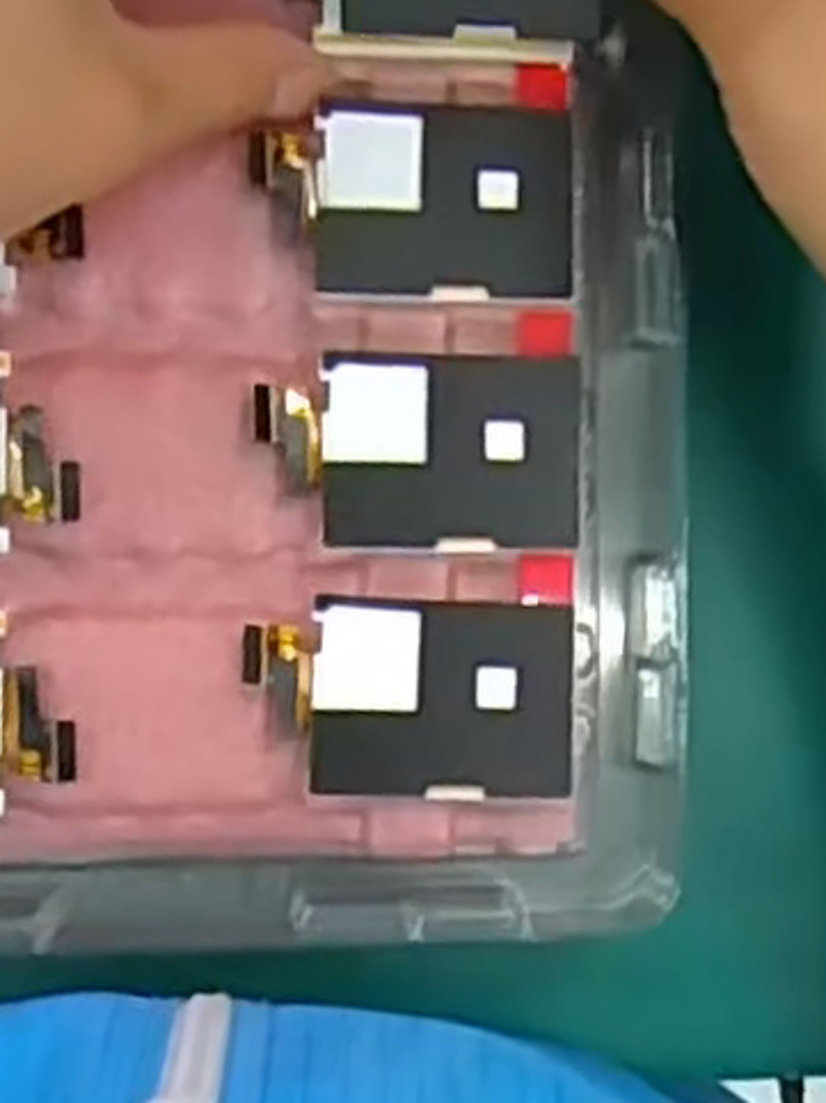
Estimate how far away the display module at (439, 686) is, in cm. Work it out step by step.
Opposite edges: (311, 698), (571, 698)
Actual size: about 4.6 cm
Size in pixels = 571 - 311 = 260 px
Focal length: about 1530 px
Depth = focal length * actual size / size in pixels = 1530 * 4.6 / 260 = 27.1 cm
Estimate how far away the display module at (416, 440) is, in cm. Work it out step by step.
Opposite edges: (253, 436), (580, 436)
Actual size: about 5.8 cm
Size in pixels = 580 - 253 = 327 px
Depth = focal length * actual size / size in pixels = 1530 * 5.8 / 327 = 27.1 cm
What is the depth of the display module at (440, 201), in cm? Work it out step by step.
Opposite edges: (307, 222), (572, 222)
Actual size: about 4.7 cm
Size in pixels = 572 - 307 = 265 px
Depth = focal length * actual size / size in pixels = 1530 * 4.7 / 265 = 27.1 cm
